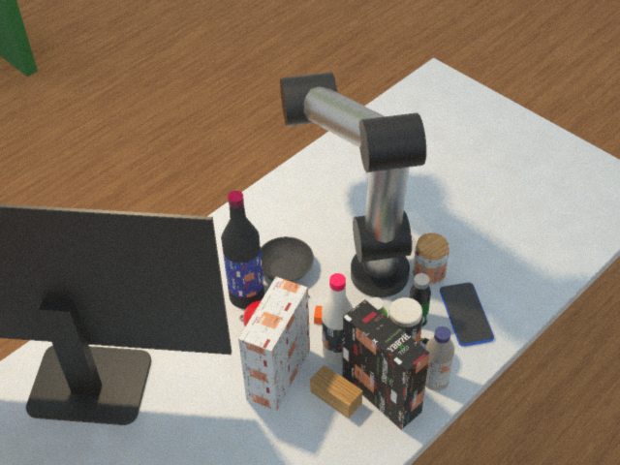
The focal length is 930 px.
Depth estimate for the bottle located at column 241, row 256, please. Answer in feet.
6.0
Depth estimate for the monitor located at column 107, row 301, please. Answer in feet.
5.3
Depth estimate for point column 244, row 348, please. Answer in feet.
5.5
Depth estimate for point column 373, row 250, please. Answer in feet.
6.1
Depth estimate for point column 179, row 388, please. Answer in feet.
6.0
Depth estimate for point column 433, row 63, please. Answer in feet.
8.2
